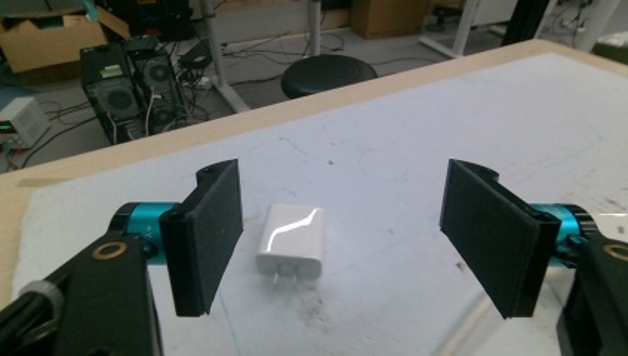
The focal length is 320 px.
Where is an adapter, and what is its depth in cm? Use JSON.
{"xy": [292, 241], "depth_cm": 23.3}
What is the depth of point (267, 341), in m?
0.20
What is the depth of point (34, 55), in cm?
174.3
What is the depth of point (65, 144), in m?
1.51
